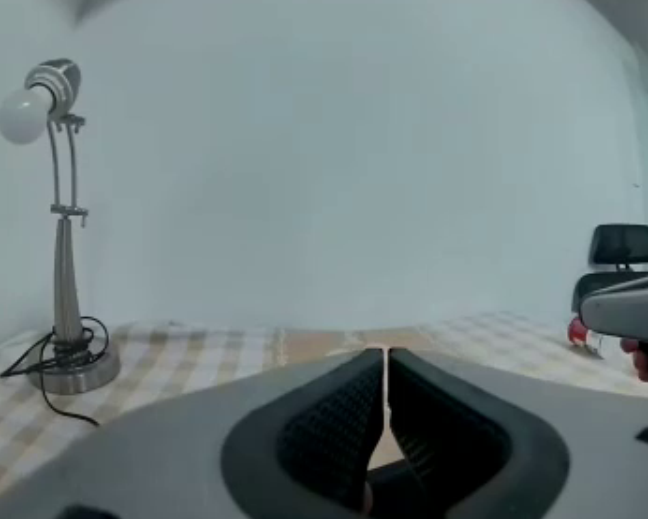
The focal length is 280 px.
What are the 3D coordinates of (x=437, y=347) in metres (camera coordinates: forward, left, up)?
(0.545, -0.224, -0.187)

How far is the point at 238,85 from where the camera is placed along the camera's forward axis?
0.55 meters

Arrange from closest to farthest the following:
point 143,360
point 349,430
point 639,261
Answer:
point 349,430 < point 143,360 < point 639,261

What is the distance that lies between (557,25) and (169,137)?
1.56 metres

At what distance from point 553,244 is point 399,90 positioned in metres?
0.74

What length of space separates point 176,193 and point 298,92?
0.34m

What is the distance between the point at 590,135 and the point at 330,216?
119.5cm

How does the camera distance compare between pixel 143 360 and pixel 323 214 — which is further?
pixel 323 214

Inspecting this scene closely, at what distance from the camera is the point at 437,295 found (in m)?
0.70

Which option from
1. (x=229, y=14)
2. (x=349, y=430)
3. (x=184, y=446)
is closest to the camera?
(x=184, y=446)

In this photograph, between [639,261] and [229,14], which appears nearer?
[229,14]

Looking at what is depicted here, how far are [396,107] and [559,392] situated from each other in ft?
2.34

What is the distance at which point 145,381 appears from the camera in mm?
408

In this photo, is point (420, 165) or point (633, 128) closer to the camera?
point (420, 165)

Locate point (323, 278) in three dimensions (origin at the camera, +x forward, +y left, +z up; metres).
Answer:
(0.639, 0.003, -0.042)

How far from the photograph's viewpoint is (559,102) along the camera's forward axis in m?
0.74

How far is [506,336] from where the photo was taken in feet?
1.85

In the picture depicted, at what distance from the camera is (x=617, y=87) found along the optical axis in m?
0.83

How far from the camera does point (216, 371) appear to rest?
46.3 cm

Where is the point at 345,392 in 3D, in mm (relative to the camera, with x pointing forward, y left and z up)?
(86, -6, -42)

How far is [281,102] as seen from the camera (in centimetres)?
57.6

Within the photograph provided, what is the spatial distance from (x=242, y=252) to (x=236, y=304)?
0.11m

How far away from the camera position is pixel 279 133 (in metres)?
0.58
